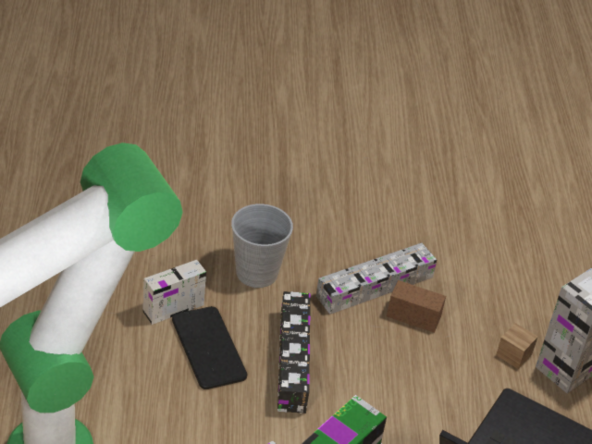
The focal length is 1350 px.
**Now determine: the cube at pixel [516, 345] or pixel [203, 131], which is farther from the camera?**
pixel [203, 131]

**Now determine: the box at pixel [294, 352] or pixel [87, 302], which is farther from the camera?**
box at pixel [294, 352]

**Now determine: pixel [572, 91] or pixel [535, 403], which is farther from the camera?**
pixel [572, 91]

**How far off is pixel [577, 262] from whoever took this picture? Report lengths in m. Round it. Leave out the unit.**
2.1

